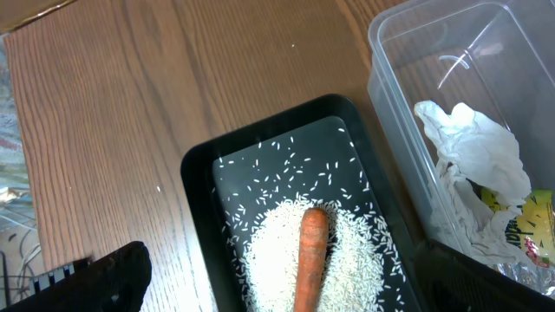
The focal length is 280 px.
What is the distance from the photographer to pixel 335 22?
32.8 cm

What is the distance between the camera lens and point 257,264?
0.297 meters

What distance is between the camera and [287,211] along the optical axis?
300 millimetres

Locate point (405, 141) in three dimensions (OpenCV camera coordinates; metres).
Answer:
(0.100, -0.012, 0.223)

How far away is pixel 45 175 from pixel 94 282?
38.9cm

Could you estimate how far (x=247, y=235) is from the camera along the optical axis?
0.304 metres

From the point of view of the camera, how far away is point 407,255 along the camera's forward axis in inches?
10.71

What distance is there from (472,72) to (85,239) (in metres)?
0.480

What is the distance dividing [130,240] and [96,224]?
51 millimetres

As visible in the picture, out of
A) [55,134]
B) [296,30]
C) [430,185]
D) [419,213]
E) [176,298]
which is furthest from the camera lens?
[55,134]

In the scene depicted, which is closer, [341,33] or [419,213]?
[419,213]

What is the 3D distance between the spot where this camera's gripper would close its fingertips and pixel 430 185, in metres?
0.158

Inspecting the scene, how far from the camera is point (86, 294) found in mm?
67

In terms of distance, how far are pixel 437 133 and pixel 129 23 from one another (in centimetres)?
40.2

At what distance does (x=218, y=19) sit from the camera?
1.161 ft

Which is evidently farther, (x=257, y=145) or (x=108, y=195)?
(x=108, y=195)

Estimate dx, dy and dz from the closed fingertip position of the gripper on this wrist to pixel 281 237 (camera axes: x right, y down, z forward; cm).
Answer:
(0.3, 5.1, 20.2)

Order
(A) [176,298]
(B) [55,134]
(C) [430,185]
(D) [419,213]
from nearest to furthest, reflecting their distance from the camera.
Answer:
(C) [430,185] → (D) [419,213] → (A) [176,298] → (B) [55,134]

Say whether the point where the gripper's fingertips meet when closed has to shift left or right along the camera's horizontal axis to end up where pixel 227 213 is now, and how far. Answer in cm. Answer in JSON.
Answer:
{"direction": "left", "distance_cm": 5.6}

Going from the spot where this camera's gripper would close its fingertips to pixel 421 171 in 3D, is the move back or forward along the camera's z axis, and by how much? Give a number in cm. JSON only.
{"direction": "forward", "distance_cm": 11.8}

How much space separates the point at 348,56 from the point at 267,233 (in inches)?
8.52

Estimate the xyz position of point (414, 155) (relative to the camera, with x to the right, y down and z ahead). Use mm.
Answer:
(102, -1, 211)

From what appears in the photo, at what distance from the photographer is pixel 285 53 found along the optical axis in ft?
1.090

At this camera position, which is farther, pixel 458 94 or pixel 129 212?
pixel 129 212

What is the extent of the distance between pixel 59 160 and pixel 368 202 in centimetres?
38.6

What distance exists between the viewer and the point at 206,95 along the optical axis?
34.1 cm

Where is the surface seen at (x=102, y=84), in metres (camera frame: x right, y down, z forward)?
(-0.234, -0.095, 0.369)
